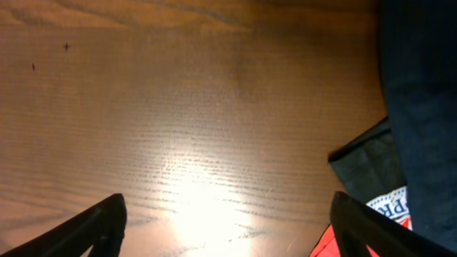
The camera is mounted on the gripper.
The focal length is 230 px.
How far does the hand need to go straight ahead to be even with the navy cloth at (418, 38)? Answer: Roughly 10.7 centimeters
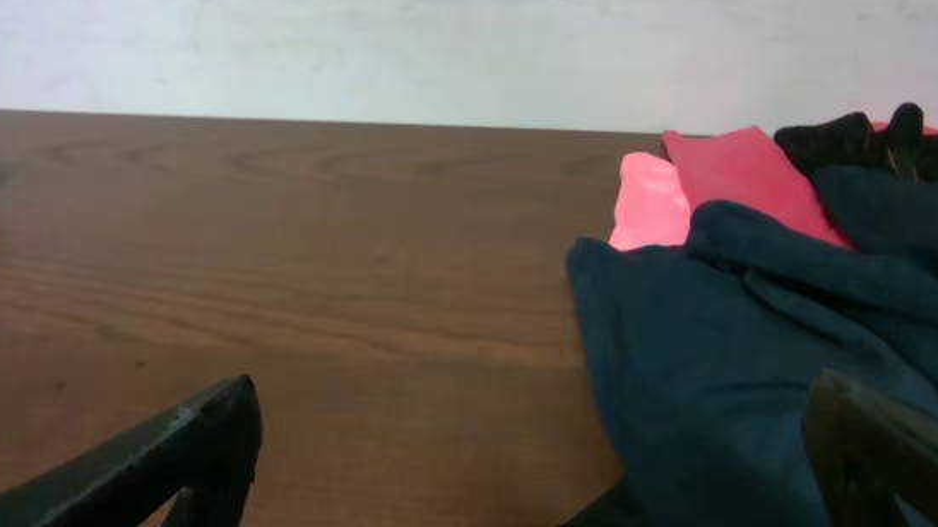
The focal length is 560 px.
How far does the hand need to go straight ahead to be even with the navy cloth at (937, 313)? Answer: Roughly 16.4 centimeters
